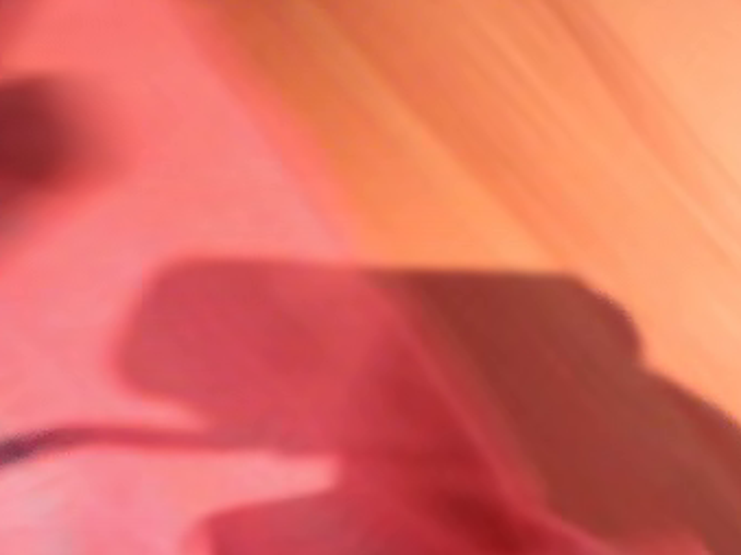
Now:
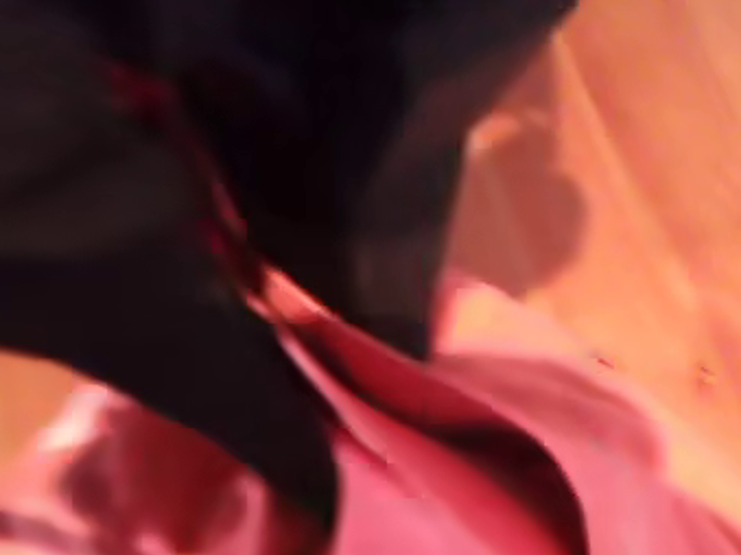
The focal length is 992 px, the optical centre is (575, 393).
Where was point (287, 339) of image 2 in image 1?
moved
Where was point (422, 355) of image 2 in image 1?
moved
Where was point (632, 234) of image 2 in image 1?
out of view
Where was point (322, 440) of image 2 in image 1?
moved
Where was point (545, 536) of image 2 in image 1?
moved
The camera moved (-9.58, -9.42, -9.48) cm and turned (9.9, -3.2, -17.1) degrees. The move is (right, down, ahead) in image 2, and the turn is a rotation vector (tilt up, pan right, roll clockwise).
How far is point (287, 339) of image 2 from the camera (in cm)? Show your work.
Match in image 1: it moved, so can't triangulate
Estimated depth ~ 12.2 cm
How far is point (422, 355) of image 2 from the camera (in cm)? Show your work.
Match in image 1: it moved, so can't triangulate
Estimated depth ~ 13.5 cm
